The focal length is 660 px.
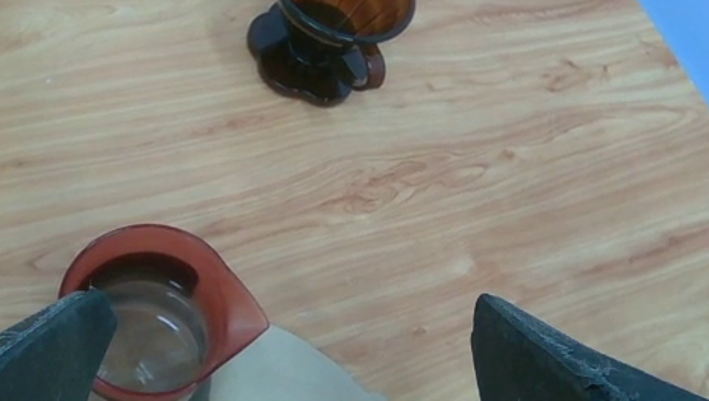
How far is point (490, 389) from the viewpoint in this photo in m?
0.14

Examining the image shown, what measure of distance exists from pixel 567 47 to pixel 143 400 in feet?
1.74

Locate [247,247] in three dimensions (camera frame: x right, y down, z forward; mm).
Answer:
(-71, 31, 422)

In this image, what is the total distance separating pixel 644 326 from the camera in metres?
0.52

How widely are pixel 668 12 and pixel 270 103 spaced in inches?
20.35

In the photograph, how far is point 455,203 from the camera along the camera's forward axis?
0.50m

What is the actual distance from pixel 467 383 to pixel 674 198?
0.938 ft

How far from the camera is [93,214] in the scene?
0.39 meters

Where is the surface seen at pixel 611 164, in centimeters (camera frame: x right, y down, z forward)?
(21.8, -3.0, 58.8)

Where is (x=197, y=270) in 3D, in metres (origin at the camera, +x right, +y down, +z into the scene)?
(-0.071, 0.031, 0.287)

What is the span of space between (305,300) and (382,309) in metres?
0.05

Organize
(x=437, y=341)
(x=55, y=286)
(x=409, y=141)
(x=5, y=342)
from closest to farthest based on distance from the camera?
(x=5, y=342)
(x=55, y=286)
(x=437, y=341)
(x=409, y=141)

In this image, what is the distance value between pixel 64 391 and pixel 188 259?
16.6cm

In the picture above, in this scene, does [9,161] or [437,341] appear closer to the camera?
[9,161]

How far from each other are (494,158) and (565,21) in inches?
7.96

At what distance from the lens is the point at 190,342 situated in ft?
0.99

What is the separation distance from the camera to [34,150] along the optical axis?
0.40 meters

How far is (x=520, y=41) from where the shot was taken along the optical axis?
62.0 centimetres

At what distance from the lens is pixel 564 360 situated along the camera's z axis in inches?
4.14

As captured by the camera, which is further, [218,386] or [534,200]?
[534,200]

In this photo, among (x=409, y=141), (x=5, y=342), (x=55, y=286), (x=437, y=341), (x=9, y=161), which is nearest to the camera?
(x=5, y=342)

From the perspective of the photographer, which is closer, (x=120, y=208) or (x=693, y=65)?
(x=120, y=208)

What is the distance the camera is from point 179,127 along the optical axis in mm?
444
